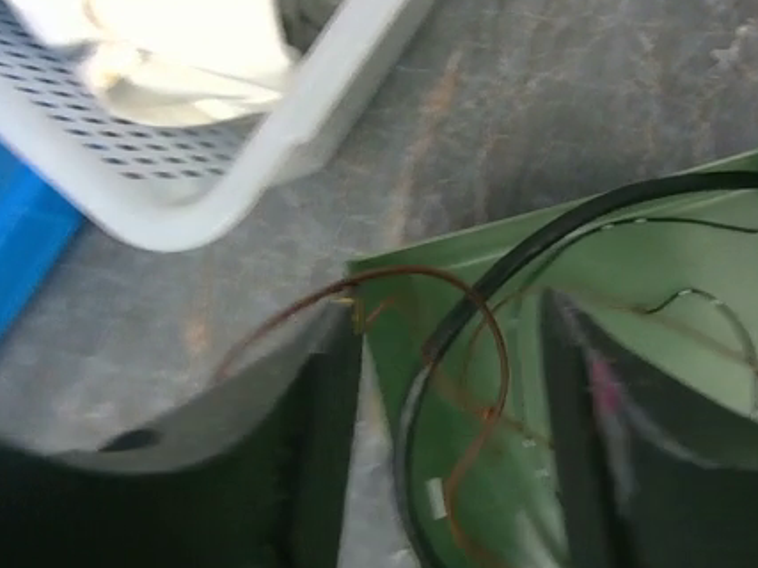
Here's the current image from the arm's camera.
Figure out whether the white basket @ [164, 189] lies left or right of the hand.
left
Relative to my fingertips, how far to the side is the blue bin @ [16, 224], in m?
0.198 m to the left
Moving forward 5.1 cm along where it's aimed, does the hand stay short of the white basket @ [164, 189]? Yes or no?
yes
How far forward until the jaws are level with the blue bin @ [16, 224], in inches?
roughly 4.6 in
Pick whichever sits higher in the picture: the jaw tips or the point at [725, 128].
the point at [725, 128]
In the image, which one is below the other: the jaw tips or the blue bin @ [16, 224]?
the jaw tips
